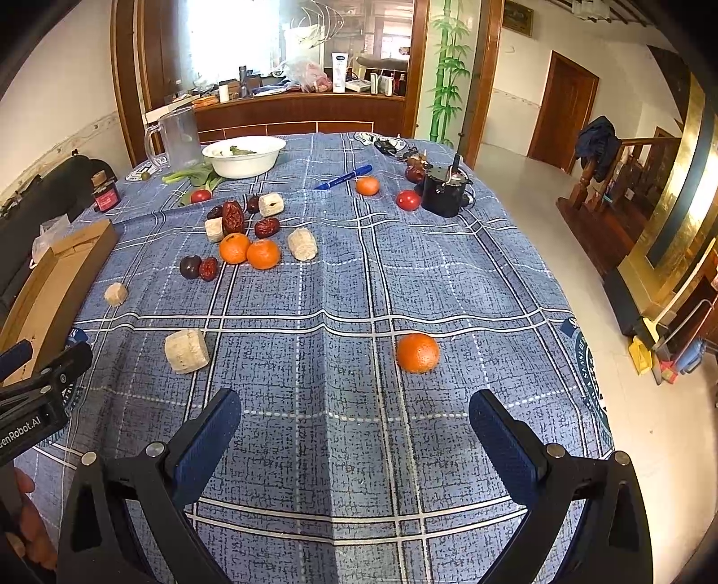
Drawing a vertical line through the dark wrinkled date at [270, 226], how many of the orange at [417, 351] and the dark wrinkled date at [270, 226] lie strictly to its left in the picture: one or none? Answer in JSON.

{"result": "none"}

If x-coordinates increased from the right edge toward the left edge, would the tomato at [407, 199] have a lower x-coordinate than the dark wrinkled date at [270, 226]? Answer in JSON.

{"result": "yes"}

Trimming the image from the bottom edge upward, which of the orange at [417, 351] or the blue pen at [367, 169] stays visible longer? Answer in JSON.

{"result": "the blue pen"}

